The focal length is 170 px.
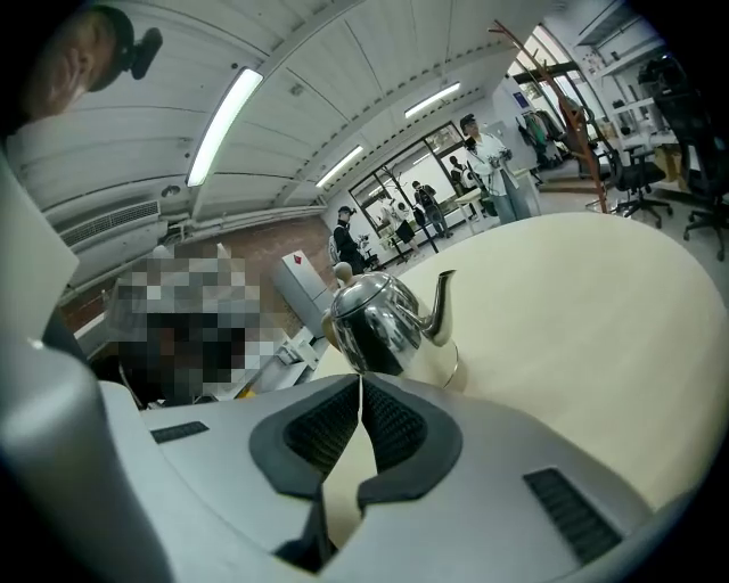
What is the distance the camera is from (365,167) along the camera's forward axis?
13.863 feet

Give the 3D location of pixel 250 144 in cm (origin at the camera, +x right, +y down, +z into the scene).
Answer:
(-143.9, -187.1, 158.6)

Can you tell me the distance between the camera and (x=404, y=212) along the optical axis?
10.885 ft

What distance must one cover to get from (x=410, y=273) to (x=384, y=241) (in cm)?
413.7

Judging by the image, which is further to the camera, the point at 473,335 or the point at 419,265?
the point at 419,265

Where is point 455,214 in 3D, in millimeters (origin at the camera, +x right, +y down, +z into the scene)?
(2501, -2029, 4127)

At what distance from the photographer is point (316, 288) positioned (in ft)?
9.74

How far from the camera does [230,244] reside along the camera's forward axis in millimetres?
2541

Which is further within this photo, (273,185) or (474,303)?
(273,185)

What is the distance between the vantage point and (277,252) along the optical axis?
336.7 centimetres

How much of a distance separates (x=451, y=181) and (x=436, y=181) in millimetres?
400

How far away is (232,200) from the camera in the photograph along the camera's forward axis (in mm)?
2395

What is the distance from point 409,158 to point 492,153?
3410 millimetres

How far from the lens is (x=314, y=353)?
7.785 ft

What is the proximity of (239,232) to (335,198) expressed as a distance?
3038 mm

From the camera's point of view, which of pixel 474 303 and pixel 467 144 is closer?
pixel 474 303

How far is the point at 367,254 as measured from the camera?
524.0cm
